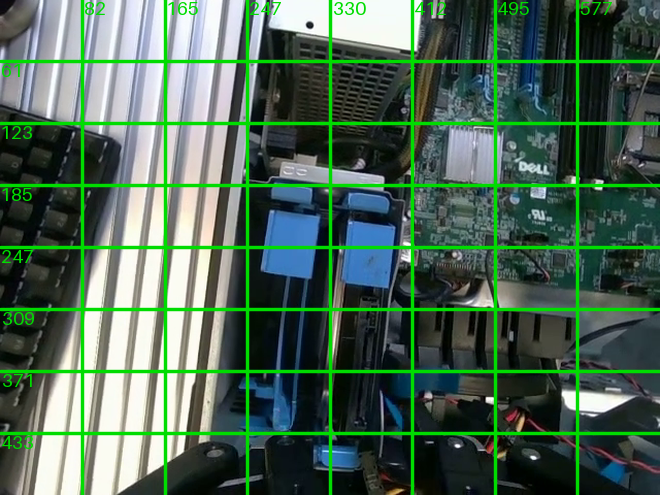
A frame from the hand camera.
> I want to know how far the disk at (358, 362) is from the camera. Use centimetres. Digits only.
17.4
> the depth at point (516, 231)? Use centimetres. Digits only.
31.8
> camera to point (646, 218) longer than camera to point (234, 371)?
yes
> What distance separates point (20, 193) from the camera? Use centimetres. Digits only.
27.2
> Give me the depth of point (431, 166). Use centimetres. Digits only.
31.4
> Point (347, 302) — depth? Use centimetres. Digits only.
17.7
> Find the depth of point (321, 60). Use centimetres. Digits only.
17.9
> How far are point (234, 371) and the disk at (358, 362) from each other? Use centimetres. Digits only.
7.2
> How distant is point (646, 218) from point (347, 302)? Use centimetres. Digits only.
29.9
